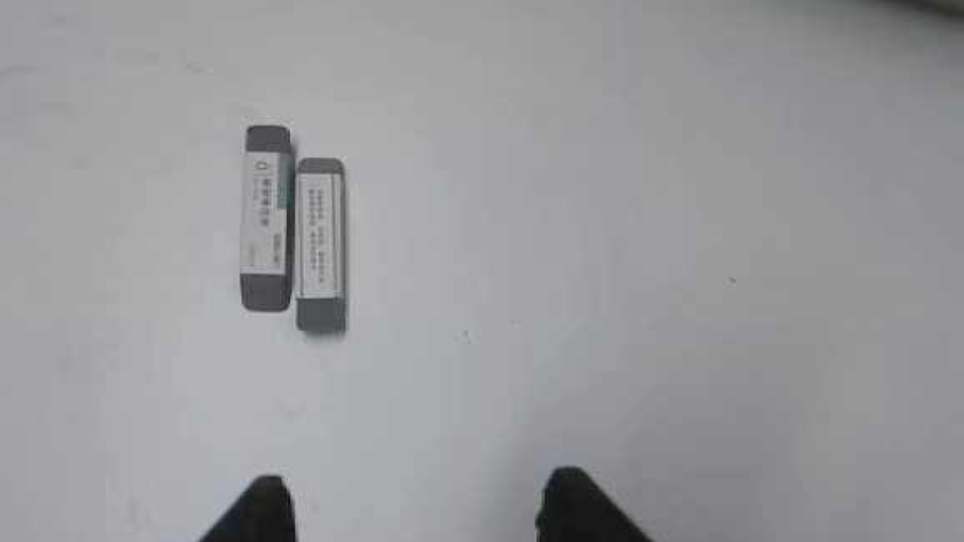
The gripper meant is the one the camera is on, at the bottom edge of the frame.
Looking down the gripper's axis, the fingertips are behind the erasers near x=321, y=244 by 0.160 m.
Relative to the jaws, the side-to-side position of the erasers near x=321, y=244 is 0.030 m to the left.
